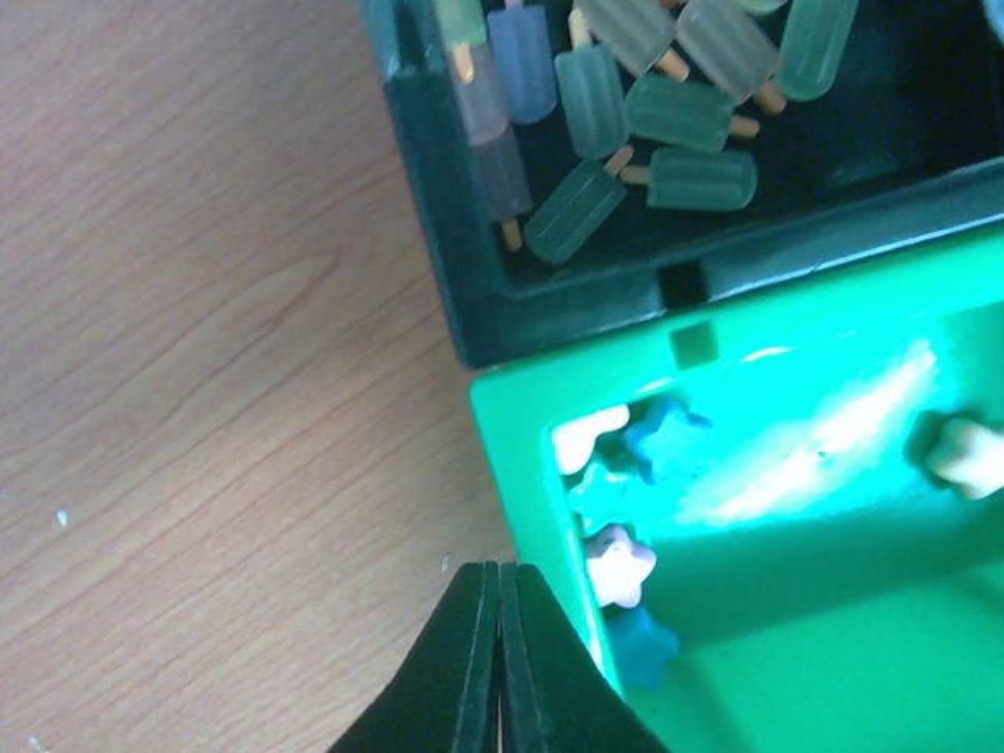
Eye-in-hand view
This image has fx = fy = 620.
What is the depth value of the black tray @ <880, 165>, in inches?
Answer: About 6.4 in from the camera.
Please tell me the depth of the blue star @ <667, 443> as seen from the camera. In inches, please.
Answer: That's 6.2 in.
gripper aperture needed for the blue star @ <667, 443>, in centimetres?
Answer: I'd say 2.1 cm.
